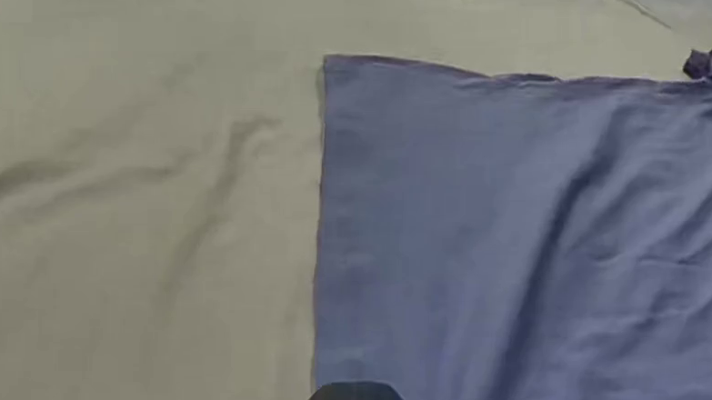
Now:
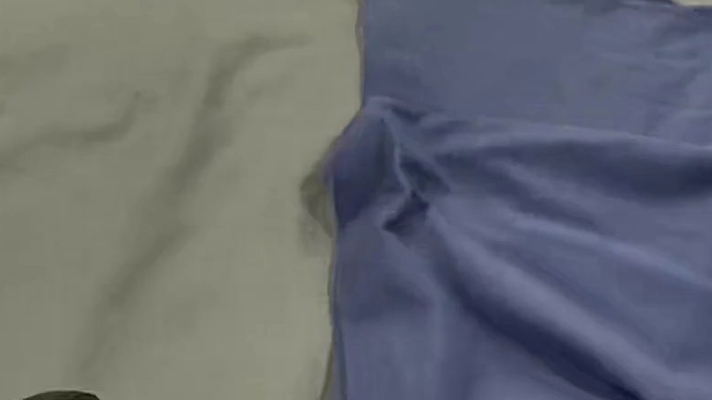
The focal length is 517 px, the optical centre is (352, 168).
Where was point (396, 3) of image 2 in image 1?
[346, 99]
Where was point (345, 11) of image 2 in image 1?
[313, 102]
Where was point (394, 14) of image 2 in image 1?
[345, 102]
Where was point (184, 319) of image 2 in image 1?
[227, 254]
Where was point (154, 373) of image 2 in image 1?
[212, 278]
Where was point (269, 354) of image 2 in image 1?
[277, 267]
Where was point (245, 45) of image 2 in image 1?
[248, 123]
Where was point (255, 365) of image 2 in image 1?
[269, 272]
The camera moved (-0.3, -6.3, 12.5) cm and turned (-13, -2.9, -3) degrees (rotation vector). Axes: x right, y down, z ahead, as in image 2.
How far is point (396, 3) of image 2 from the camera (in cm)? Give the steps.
In image 1: (346, 99)
Lens distortion: small
Without the rotation = (346, 99) rotated by (13, 2.9, 3) degrees = (380, -26)
Disparity in y = -26 - 3 = -29 px
Pixels from centre = -26 - 168 = -194 px
Depth = (focal length * move down - pixels from centre * move ahead) / disparity = (517 * (-6.3) - (-194) * 12.5) / (-29) = (-3257.1 - (-2425)) / (-29) = -832.1 / (-29) = 28.7 cm
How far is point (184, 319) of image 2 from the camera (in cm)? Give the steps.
In image 1: (227, 254)
Lens distortion: too large to triangulate
Depth ≈ 14.3 cm
